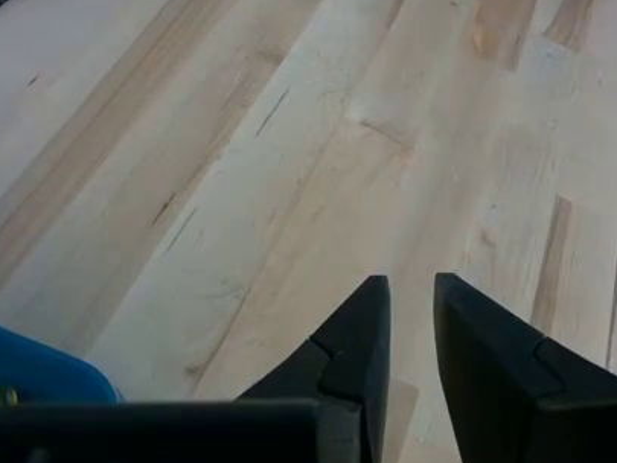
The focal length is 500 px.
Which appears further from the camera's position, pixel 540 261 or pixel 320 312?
pixel 540 261

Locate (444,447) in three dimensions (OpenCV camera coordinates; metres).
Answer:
(0.058, 0.093, 0.209)

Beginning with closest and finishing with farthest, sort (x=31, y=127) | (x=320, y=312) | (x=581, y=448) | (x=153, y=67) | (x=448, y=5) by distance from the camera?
1. (x=581, y=448)
2. (x=320, y=312)
3. (x=31, y=127)
4. (x=153, y=67)
5. (x=448, y=5)

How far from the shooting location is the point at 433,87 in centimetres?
29.6

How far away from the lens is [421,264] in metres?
0.244

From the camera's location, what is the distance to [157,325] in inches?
8.61

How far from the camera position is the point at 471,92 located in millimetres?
298

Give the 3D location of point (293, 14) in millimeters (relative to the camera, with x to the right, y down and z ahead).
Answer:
(-9, -134, 306)

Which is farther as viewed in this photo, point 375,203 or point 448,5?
point 448,5

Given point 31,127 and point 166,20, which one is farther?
point 166,20

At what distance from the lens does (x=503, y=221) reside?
0.855ft

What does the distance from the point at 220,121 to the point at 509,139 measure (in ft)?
0.552

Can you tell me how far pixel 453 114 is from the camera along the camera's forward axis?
0.288 meters

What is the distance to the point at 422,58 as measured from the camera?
304 mm

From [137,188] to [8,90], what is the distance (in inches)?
3.25

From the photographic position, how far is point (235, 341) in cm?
21.9

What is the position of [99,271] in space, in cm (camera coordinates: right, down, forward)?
(-8.8, 1.7, 22.5)

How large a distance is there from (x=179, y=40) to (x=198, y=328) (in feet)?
0.538

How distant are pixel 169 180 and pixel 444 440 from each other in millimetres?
174

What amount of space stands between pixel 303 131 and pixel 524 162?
0.432ft

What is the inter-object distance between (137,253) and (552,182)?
226 mm

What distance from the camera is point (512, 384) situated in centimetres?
5.9

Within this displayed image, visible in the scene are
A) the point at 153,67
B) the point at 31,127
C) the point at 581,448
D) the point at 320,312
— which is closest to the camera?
the point at 581,448
